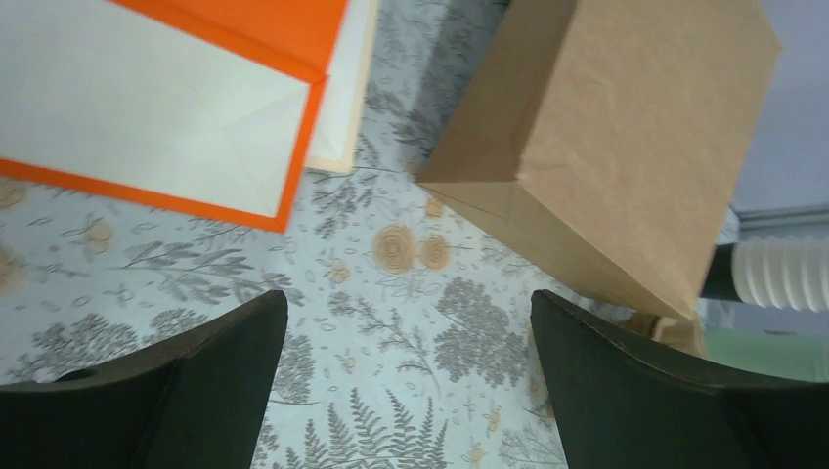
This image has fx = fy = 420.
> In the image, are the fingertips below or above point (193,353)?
In the image, the fingertips are above point (193,353).
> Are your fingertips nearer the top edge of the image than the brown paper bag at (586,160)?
No.
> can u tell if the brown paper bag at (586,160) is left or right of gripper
My answer: right.
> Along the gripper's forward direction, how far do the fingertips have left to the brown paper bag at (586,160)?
Around 5.9in to go.
